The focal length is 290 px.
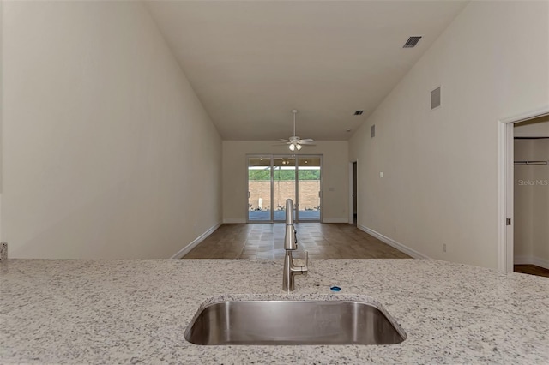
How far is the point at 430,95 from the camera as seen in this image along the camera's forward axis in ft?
14.9

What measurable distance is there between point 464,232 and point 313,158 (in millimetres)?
6693

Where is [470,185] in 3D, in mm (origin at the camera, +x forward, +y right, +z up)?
(3541, 2381, -36)

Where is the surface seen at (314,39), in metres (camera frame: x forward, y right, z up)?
(4.26, 0.58, 2.09)

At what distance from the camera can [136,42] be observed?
3389mm

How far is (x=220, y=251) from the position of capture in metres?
5.57

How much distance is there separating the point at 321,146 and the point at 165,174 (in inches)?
263

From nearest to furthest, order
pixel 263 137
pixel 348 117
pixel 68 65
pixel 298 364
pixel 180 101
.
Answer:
1. pixel 298 364
2. pixel 68 65
3. pixel 180 101
4. pixel 348 117
5. pixel 263 137

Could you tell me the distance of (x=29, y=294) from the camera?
3.29ft

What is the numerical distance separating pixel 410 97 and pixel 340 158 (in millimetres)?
4935

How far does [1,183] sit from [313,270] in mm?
1811

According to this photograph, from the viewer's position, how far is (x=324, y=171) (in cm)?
1005

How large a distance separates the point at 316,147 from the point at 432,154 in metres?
5.73

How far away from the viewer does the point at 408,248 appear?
5184 mm

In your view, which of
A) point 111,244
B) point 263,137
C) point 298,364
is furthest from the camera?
point 263,137

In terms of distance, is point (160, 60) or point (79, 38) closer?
point (79, 38)

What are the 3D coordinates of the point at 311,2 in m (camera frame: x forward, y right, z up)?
(3.48, 0.45, 2.16)

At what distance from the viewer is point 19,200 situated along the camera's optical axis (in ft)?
5.84

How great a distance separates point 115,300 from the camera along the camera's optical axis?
3.13ft

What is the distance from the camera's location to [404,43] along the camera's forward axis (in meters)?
4.37

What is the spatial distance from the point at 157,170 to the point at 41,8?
2.29m

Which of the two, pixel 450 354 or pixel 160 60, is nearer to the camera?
pixel 450 354

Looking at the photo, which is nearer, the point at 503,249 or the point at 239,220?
the point at 503,249
